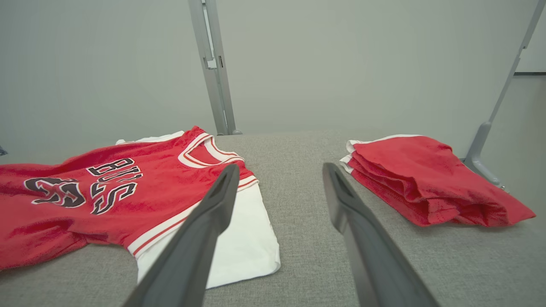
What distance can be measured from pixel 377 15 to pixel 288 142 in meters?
0.497

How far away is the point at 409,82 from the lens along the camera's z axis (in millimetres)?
692

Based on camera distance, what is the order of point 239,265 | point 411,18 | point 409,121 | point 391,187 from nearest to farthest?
point 239,265 → point 391,187 → point 411,18 → point 409,121

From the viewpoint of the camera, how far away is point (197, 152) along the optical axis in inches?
15.22

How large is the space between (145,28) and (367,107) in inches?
29.77

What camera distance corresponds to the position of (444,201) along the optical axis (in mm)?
212

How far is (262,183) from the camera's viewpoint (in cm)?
30.4

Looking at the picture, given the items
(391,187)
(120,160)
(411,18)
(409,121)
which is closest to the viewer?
(391,187)

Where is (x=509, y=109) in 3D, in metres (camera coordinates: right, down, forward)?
(0.886, -0.165, 0.749)

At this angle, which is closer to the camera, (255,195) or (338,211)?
(338,211)

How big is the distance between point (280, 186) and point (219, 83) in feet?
1.763

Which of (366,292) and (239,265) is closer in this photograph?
(366,292)

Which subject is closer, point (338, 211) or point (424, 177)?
point (338, 211)

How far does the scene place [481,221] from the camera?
0.222 m

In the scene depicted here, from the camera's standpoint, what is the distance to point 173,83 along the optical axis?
0.704m

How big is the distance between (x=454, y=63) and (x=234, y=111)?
0.741m

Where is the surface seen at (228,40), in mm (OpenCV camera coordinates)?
(-139, -348, 643)

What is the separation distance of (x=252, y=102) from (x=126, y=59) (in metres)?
0.429

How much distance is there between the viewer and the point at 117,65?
67.2 centimetres

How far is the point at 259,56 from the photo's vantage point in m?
0.667

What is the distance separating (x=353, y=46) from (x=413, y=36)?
0.177 metres

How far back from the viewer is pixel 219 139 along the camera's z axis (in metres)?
0.457

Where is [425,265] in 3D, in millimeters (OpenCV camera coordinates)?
(145, 108, 197)
